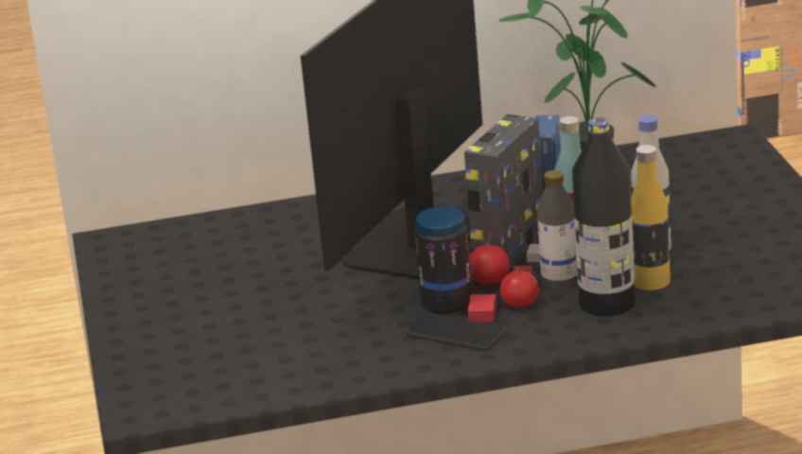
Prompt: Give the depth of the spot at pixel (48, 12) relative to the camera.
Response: I'd estimate 371 cm.

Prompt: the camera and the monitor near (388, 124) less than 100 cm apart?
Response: no

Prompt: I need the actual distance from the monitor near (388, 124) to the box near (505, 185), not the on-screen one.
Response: That's roughly 21 cm.

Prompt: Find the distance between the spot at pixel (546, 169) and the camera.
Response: 357 cm, roughly.

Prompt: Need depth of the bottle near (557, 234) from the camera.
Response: 339 cm, roughly.

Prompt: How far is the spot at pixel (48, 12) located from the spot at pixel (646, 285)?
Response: Close to 114 cm.

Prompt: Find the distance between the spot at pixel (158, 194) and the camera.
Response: The depth is 389 cm.

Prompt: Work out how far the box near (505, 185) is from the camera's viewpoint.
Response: About 344 cm.

